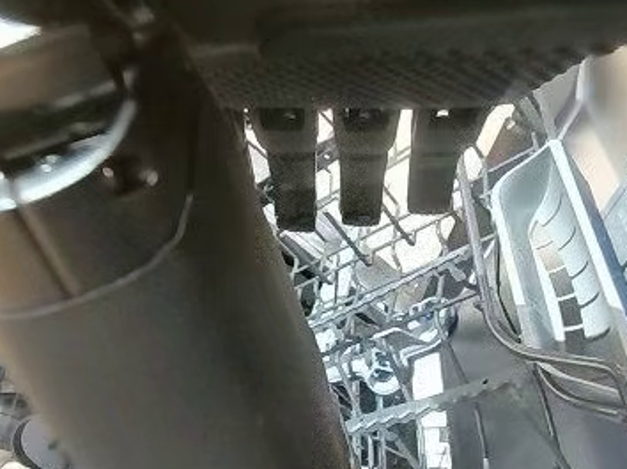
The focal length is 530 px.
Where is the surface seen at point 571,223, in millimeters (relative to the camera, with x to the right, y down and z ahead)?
(140, -5, 295)

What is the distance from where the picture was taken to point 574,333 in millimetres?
263

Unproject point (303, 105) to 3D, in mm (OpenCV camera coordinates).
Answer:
(-1, -18, 78)

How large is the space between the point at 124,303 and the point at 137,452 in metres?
0.026

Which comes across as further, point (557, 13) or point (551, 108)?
point (551, 108)

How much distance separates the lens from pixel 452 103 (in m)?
0.077

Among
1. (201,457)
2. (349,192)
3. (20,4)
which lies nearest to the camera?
(20,4)

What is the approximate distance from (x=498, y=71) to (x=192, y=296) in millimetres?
45

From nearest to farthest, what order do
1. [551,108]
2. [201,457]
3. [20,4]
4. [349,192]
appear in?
[20,4] < [201,457] < [349,192] < [551,108]

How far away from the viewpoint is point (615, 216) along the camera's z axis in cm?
31.1

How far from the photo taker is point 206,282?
2.61 inches

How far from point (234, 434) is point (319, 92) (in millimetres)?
49

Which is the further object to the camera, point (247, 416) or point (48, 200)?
point (247, 416)

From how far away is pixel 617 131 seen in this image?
0.349m

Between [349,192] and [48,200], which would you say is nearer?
[48,200]

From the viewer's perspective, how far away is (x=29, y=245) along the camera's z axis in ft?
0.172

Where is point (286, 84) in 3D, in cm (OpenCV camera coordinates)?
(-0.3, -1.9, 7.1)

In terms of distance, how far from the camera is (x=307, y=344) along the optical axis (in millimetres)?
87

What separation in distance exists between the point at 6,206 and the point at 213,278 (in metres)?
0.024

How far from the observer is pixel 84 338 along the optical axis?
0.200 feet

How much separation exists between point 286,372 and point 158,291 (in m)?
0.028

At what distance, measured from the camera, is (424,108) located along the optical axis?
8.6cm
